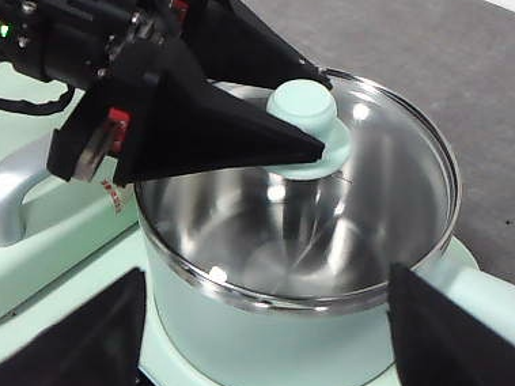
1. For the lid at (x=280, y=243), what's the left/right correction for the gripper in centimeters?
The side offset from the fingertips to the lid at (x=280, y=243) works out to 0.7 centimeters to the right.
2. how far do the fingers have to go forward to get to the lid at (x=280, y=243)
(in centimeters)
The axial distance from the jaws to the lid at (x=280, y=243) is 18.5 centimeters.
